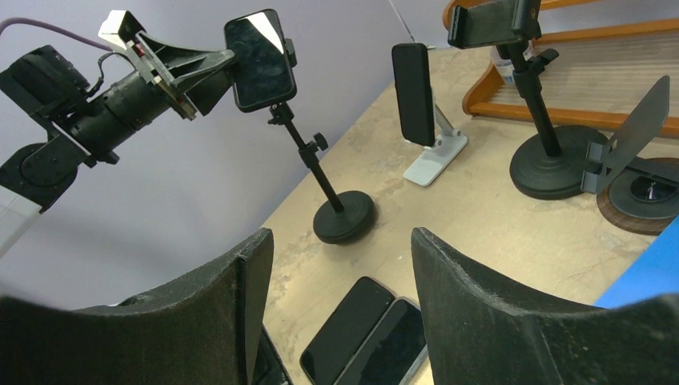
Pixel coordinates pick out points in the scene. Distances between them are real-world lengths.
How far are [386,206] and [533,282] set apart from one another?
268 mm

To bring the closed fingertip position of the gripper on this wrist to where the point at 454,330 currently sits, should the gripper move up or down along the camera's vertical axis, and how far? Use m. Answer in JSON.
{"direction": "down", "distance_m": 0.020}

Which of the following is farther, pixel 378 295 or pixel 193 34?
pixel 193 34

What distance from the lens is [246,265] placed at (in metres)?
0.106

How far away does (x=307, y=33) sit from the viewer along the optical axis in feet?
2.565

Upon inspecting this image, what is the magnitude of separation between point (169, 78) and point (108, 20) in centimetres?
14.5

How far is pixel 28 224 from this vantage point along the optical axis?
1.273 ft

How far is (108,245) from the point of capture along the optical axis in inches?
27.57

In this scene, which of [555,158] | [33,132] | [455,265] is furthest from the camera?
[33,132]

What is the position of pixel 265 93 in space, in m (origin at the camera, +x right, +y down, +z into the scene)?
(-0.099, -0.129, 0.428)

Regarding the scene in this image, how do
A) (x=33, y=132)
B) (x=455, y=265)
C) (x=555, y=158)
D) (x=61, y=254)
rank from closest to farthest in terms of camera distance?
(x=455, y=265) < (x=555, y=158) < (x=33, y=132) < (x=61, y=254)

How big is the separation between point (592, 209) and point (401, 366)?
0.268 metres

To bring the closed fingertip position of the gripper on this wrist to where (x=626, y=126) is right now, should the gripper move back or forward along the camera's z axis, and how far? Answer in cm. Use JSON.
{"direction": "forward", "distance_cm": 17.2}

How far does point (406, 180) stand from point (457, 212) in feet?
0.440

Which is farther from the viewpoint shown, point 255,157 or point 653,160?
point 255,157

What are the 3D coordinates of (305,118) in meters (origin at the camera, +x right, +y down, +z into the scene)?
(-0.097, -0.191, 0.832)

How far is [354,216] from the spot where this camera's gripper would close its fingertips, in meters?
0.437

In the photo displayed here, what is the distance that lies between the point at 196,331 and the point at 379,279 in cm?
43.6

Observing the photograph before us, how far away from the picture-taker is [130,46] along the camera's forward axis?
1.348 ft

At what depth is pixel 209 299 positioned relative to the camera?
0.259 ft

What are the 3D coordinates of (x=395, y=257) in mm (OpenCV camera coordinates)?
(72, 85, 500)

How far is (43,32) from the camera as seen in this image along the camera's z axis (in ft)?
1.877

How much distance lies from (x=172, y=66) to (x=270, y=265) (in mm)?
370

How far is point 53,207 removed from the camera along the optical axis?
2.096ft

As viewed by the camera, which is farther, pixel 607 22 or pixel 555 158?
pixel 607 22

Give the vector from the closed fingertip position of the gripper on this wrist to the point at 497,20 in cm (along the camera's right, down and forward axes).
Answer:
(13.4, -17.0, 15.0)

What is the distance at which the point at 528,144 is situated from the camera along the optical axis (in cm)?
46.2
